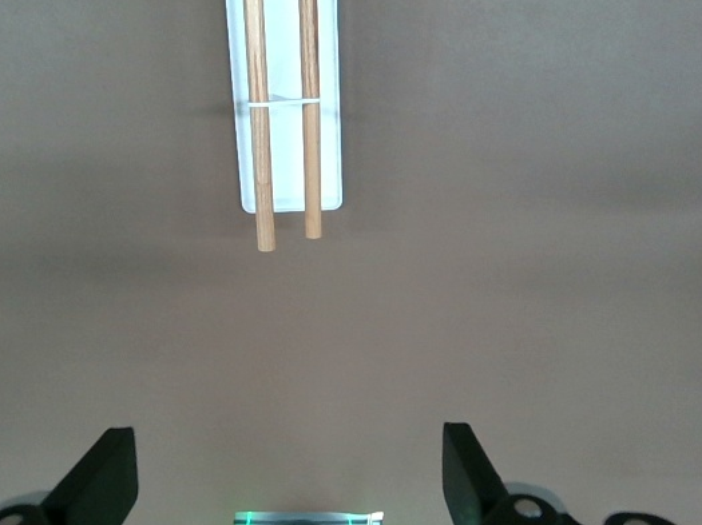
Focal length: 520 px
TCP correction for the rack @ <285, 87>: left by 2.8 centimeters, up by 17.6 centimeters
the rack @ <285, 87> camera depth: 49.3 centimeters
